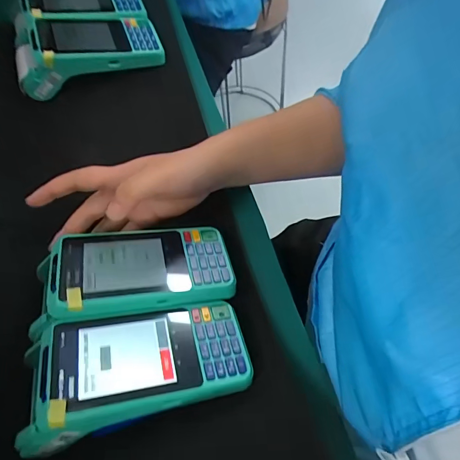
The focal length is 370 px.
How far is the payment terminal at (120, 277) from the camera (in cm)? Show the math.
Opposite edges: (30, 327), (235, 283)
Actual span ≈ 18.1 cm
Span in pixels = √((235 − 30)² + (327 − 283)²) = 210 px
Depth = focal length × actual span / span in pixels = 370 × 18.1 / 210 = 31.9 cm
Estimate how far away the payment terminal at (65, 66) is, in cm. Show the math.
Opposite edges: (16, 72), (155, 30)
Actual span ≈ 17.7 cm
Span in pixels = √((155 − 16)² + (72 − 30)²) = 145 px
Depth = focal length × actual span / span in pixels = 370 × 17.7 / 145 = 45.2 cm
